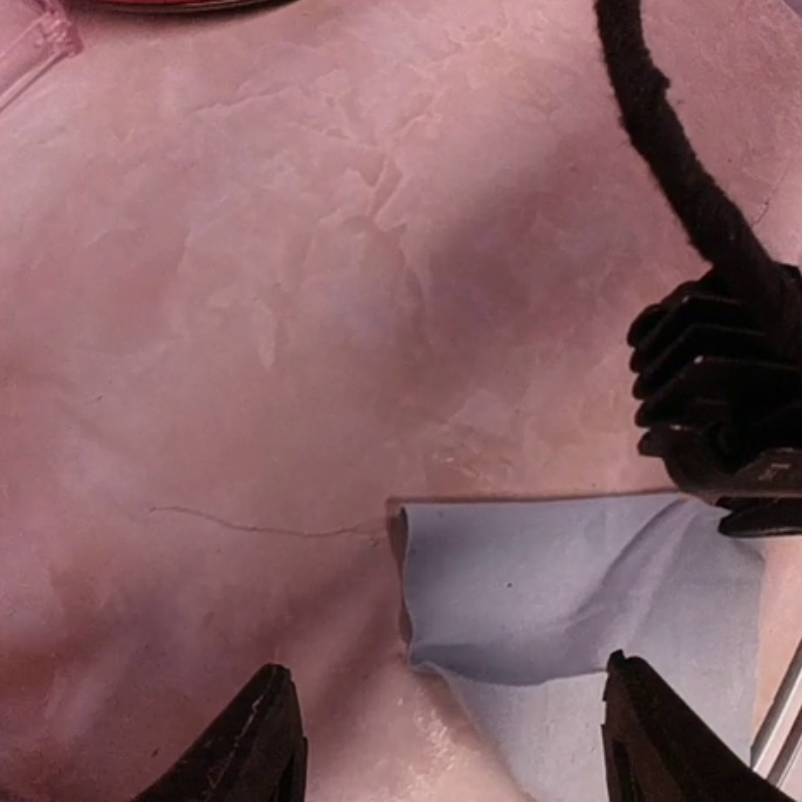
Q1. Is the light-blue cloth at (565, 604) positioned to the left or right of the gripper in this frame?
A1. Right.

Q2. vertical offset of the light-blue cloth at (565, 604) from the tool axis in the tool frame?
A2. 4.0 centimetres down.

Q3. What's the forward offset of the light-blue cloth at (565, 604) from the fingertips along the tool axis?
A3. ~5.8 centimetres.

